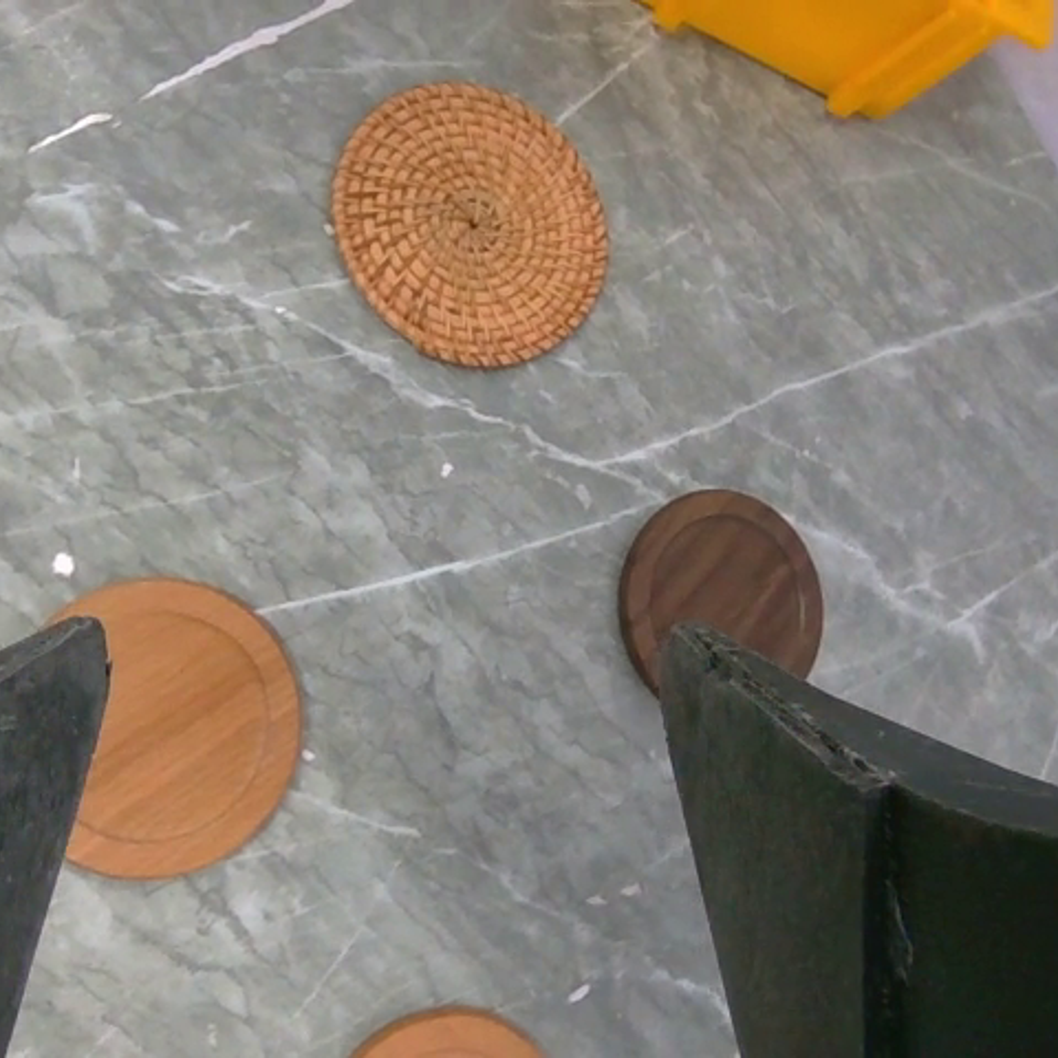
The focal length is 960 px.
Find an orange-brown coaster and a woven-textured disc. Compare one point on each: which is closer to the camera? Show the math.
Orange-brown coaster: pixel (197, 743), depth ≈ 29.4 cm
Woven-textured disc: pixel (461, 192), depth ≈ 34.6 cm
Comparison: 29.4 < 34.6
Answer: orange-brown coaster
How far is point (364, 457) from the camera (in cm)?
32.8
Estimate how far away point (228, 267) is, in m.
0.321
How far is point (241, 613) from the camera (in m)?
0.302
